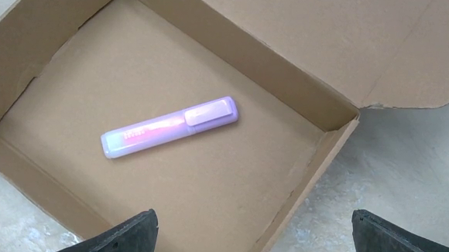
To reach the box at pixel column 315, row 37, the pink highlighter at pixel column 203, row 117 would have to move horizontally in the image, toward the right.
Vertical direction of the pink highlighter at pixel column 203, row 117 from the box at pixel column 315, row 37 in the frame: down
